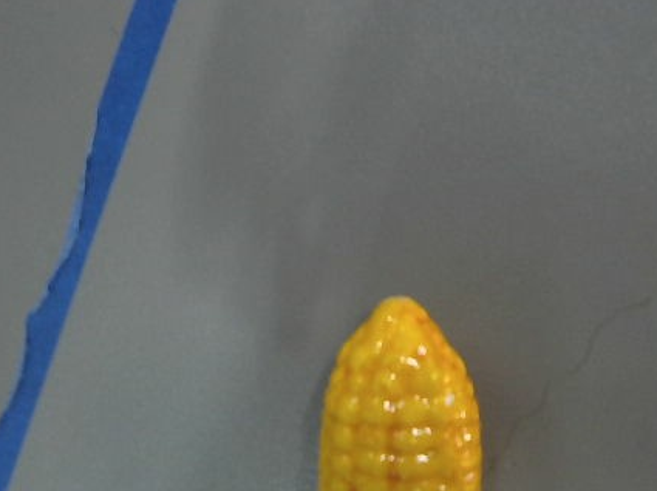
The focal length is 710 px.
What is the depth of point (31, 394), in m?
0.189
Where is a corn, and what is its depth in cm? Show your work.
Location: (399, 446)
Edge pixels: (325, 406), (476, 406)
Apparent size = 476 − 325 = 151 px
True size ≈ 3.1 cm
Depth = focal length × true size / apparent size = 710 × 3.1 / 151 = 14.6 cm
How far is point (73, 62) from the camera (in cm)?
17.8
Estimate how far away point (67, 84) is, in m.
0.179
